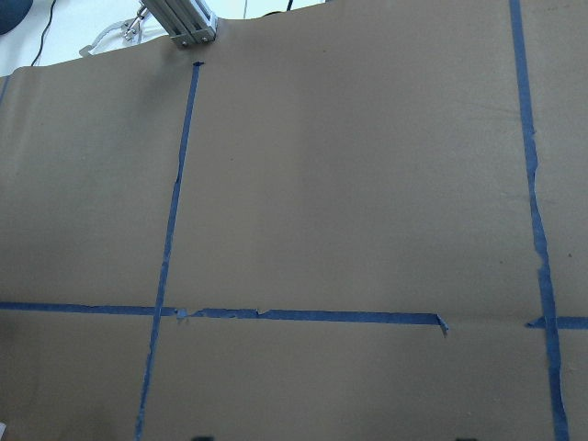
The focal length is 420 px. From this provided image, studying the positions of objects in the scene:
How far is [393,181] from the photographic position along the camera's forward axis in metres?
0.444

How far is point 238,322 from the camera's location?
452 mm

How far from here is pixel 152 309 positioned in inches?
19.41

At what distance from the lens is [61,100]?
67.6 cm

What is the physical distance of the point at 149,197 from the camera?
1.804 ft

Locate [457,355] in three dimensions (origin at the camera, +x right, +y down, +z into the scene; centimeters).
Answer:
(14.3, 11.9, 37.2)

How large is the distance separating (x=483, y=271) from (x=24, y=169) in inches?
25.92

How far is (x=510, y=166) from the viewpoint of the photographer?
40.9cm

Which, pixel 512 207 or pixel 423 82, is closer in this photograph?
pixel 512 207

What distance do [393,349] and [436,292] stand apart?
0.217 feet

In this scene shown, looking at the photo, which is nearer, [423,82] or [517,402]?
[517,402]

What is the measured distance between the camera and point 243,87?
0.555 metres

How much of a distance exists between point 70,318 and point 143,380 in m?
0.141

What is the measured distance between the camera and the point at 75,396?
491mm

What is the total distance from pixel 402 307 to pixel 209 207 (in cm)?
25.3

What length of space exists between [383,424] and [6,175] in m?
0.652

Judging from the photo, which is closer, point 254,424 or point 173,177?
point 254,424

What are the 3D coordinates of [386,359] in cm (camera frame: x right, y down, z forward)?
(8.4, 12.9, 39.0)

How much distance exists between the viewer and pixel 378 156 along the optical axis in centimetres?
45.9

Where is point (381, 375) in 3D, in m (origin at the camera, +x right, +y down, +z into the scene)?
(0.079, 0.142, 0.387)

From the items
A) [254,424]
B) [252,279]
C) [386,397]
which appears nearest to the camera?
[386,397]

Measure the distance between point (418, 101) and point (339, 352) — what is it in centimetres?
27.8

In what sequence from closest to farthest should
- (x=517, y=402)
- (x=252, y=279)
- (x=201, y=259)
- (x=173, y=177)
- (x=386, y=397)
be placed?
(x=517, y=402) → (x=386, y=397) → (x=252, y=279) → (x=201, y=259) → (x=173, y=177)
